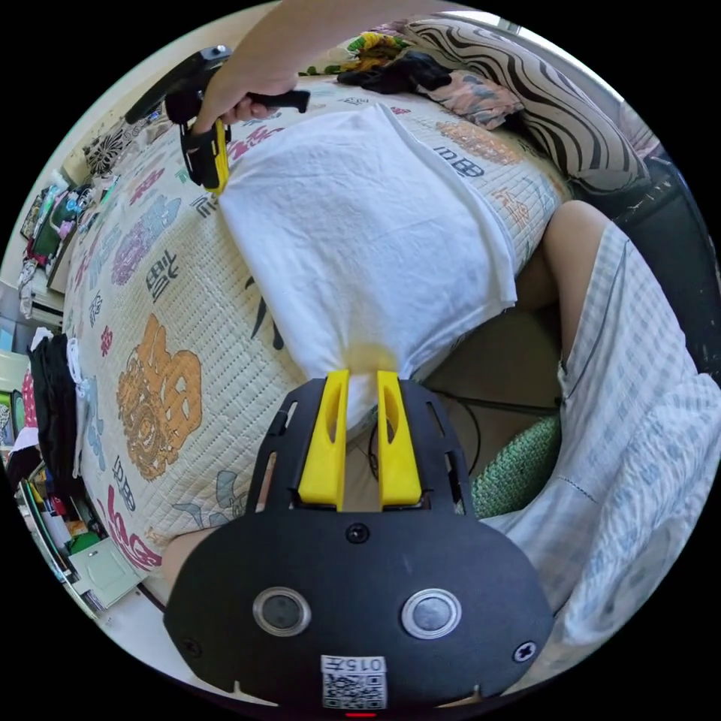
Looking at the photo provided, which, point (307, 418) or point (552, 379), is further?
point (552, 379)

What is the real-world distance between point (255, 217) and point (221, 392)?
6.98 inches

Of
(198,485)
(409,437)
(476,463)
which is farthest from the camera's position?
(476,463)

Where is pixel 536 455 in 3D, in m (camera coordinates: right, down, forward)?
(0.174, 0.087, 0.157)

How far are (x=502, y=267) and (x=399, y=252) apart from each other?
114 mm

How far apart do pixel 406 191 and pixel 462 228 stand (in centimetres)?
7.0

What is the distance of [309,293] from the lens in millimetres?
165

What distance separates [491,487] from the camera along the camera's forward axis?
155 mm

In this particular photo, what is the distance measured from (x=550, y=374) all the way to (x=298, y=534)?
975 millimetres

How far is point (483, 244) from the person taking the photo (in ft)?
0.582

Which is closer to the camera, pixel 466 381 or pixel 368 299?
pixel 368 299

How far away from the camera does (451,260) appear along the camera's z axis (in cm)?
17.5

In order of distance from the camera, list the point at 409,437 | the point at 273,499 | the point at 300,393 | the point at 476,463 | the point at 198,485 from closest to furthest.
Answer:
the point at 273,499 → the point at 409,437 → the point at 300,393 → the point at 198,485 → the point at 476,463

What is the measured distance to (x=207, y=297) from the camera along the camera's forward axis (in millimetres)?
172

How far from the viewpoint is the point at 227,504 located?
6.30 inches

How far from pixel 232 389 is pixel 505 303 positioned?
11.00 inches

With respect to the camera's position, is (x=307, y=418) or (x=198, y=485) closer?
(x=307, y=418)

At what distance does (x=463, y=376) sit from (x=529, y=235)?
0.492 meters

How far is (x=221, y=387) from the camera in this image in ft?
0.527

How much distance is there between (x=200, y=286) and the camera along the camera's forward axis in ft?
0.564

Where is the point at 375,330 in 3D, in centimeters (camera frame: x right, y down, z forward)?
(1.0, -3.0, 16.6)

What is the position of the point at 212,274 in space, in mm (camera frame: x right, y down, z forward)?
(-158, -99, 174)

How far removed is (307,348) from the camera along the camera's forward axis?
0.523ft
